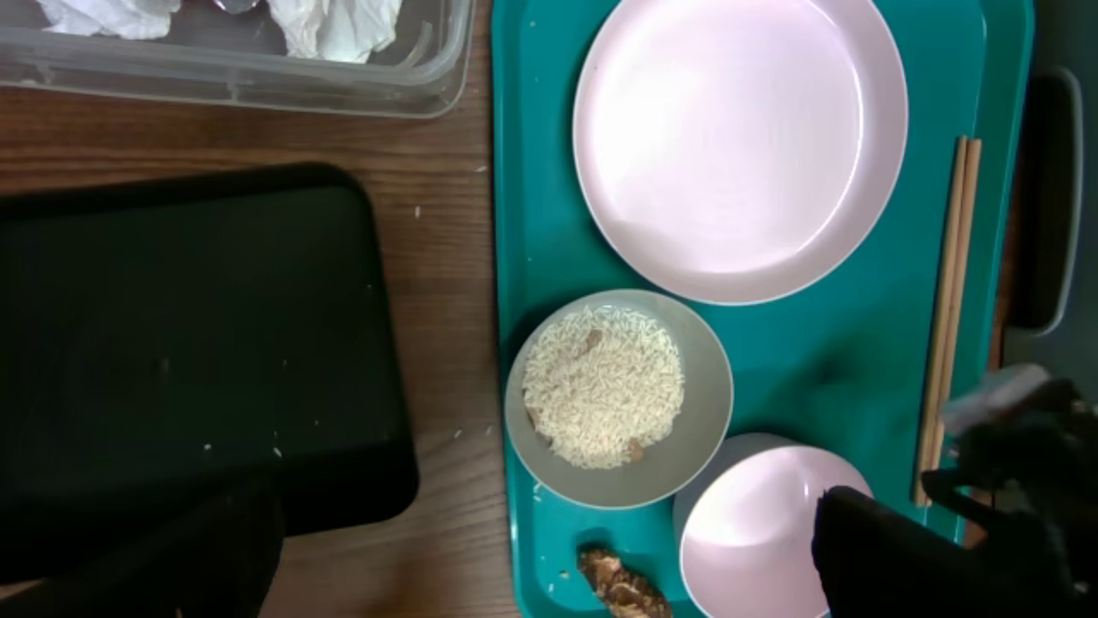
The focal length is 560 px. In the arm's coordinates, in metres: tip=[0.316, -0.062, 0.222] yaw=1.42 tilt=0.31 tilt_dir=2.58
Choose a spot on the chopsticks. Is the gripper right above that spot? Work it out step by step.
Chopsticks: at (947, 309)
Spot straight below the gripper: (498, 304)
Offset right in the picture ~ 0.281 m
Offset up in the picture ~ -0.007 m
Picture right, in the arm's axes = (cos(yaw), sin(yaw)) = (cos(1.42), sin(1.42)) = (0.150, 0.989)
Picture up, in the arm's axes = (-sin(yaw), cos(yaw)) = (-0.989, 0.150)
Move = offset right * picture right + offset up * picture up = 0.281 * (0.150, 0.989) + (-0.007) * (-0.989, 0.150) = (0.049, 0.277) m
New position = tip + move = (0.316, -0.062) + (0.049, 0.277) = (0.365, 0.215) m
Length of the move = sqrt(0.049**2 + 0.277**2) = 0.281 m
Lined up (within 0.02 m)? 0.281 >= 0.02, so no
